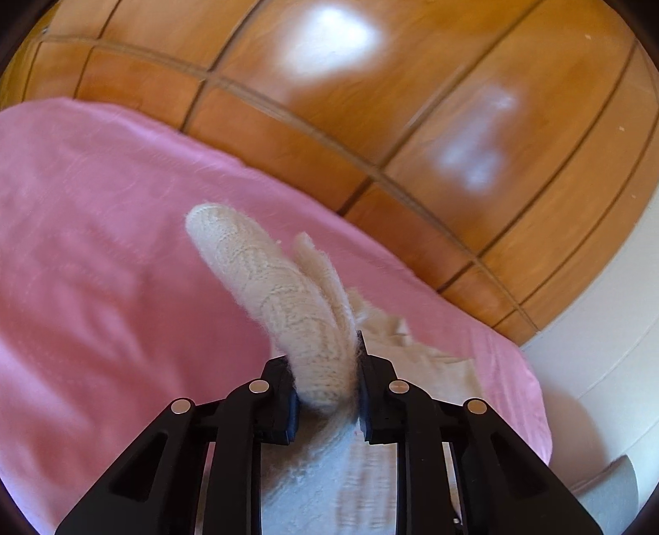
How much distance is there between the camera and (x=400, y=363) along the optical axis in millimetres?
301

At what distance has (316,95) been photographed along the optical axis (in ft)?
1.33

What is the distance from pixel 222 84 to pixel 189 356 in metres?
0.48

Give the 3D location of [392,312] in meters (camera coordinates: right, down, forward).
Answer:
(0.105, 0.075, 0.420)

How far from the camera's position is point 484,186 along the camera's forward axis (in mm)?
509

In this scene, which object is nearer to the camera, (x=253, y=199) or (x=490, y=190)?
(x=253, y=199)

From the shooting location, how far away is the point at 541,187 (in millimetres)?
490

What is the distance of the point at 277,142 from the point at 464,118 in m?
0.39

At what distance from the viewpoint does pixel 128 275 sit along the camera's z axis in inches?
7.28

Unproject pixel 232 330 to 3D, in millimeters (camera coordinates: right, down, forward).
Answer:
(-91, 59, 226)

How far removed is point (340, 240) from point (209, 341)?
32.9 cm

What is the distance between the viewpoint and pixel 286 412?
69mm

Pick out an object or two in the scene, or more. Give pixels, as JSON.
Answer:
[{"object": "white wall", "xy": [601, 371]}]

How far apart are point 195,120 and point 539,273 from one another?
43.11 inches

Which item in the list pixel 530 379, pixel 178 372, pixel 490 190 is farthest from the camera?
pixel 530 379

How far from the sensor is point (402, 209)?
56.0 cm

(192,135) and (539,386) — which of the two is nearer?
(192,135)

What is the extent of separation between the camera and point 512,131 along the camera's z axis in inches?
16.17
